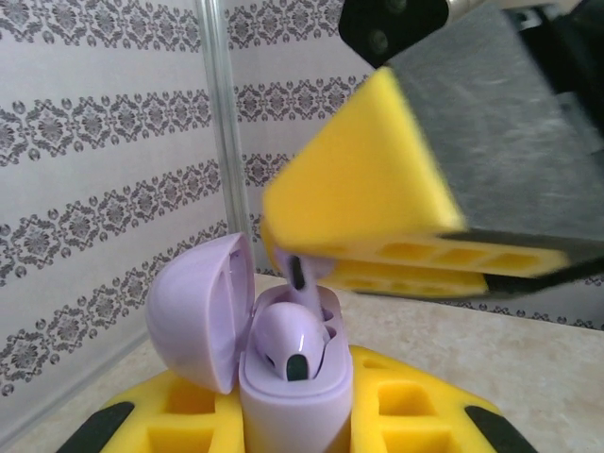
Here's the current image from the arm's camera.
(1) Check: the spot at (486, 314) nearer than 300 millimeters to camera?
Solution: No.
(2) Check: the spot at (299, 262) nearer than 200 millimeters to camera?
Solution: Yes.
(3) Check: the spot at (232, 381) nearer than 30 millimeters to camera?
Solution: No.
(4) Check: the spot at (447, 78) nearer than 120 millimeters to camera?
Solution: Yes.
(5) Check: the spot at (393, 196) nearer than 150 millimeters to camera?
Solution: Yes.
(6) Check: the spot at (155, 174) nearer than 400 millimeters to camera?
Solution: No.
